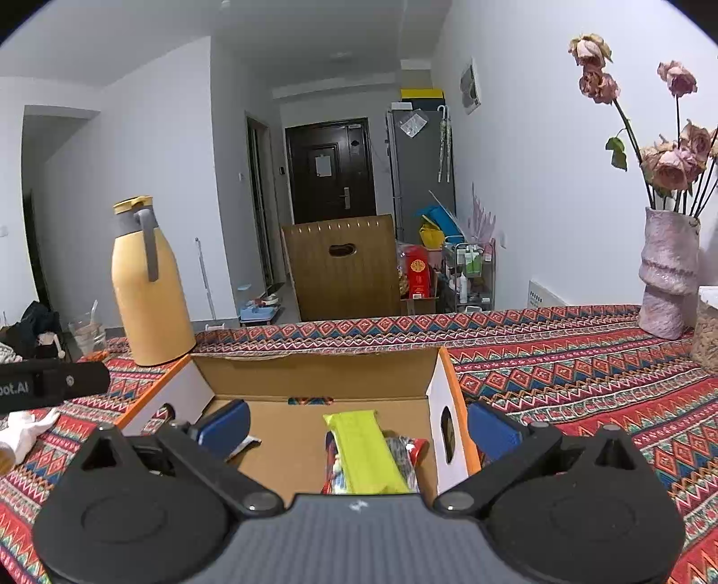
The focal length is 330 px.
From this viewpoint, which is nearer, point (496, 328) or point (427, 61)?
point (496, 328)

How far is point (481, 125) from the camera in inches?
67.19

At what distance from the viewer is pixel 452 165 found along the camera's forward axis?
2.63 metres

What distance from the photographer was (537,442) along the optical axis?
0.08 meters

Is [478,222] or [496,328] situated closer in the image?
[496,328]

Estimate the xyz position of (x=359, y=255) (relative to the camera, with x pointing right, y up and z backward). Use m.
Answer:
(-0.004, 0.236, -1.131)

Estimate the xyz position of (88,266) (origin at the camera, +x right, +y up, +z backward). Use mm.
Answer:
(-2841, 609, -2589)

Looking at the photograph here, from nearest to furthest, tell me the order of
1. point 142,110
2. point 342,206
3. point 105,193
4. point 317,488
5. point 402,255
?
point 317,488 → point 402,255 → point 142,110 → point 105,193 → point 342,206

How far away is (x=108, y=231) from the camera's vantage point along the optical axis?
2.46 metres

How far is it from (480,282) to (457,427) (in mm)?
1835

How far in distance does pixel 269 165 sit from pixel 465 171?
8.014 feet

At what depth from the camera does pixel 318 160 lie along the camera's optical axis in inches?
167.57

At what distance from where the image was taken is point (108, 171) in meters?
2.24

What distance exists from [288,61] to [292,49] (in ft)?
1.15

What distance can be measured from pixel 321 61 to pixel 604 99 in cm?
385.6

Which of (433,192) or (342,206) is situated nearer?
(433,192)

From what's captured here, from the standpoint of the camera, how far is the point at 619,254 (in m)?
0.72

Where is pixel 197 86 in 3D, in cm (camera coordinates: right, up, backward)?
(-135.8, 198.2, -201.6)

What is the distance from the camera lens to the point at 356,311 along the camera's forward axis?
3.825 feet

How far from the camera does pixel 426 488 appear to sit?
26.3 cm

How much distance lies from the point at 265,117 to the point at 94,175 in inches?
83.72

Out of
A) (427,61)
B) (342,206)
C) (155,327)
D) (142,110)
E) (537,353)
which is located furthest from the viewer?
(342,206)

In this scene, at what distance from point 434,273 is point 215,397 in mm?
1712
